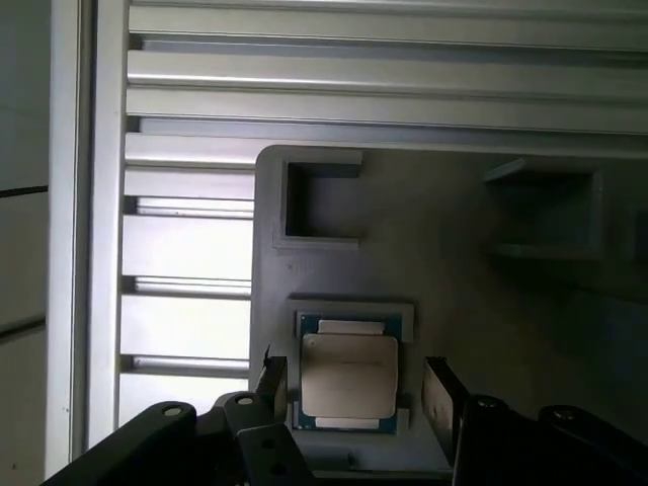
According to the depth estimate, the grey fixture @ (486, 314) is one hundred eighty-nine millimetres from the camera.
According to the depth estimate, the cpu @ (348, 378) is one hundred seventy-seven millimetres from the camera.
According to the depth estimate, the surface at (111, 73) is one hundred ninety-four millimetres from the camera.
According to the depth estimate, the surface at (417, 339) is one hundred ninety millimetres from the camera.
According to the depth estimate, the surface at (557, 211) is one hundred seventy-four millimetres from the camera.
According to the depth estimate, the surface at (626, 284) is one hundred eighty-nine millimetres from the camera.
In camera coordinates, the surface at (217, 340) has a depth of one hundred ninety-nine millimetres.
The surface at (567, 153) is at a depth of one hundred ninety-three millimetres.
